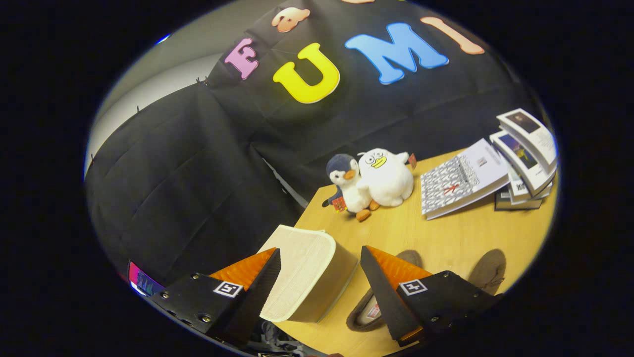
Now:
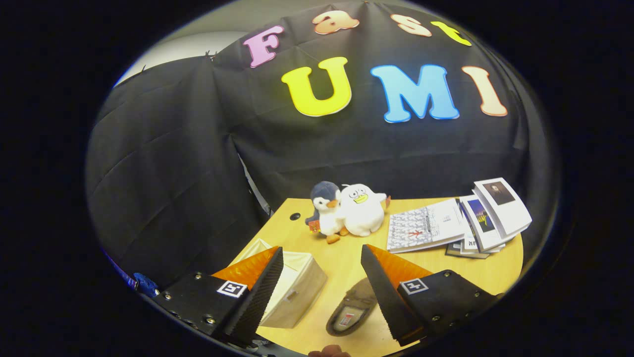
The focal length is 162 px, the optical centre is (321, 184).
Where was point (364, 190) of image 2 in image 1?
[381, 153]
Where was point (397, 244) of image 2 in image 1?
[432, 205]
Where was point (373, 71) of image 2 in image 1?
[348, 45]
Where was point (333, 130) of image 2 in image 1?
[337, 109]
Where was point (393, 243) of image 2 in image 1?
[428, 205]
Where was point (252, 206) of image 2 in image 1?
[291, 205]
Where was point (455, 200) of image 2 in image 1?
[485, 140]
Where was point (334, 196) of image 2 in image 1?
[348, 166]
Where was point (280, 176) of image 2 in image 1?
[307, 168]
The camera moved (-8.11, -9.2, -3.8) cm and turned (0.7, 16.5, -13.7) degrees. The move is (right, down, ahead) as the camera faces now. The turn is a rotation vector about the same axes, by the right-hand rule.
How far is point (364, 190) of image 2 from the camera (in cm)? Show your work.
Same point in image 1: (381, 153)
Lens distortion: too large to triangulate
Depth ≈ 53.9 cm
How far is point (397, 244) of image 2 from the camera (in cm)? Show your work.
Same point in image 1: (432, 205)
Lens distortion: too large to triangulate
Depth ≈ 42.2 cm
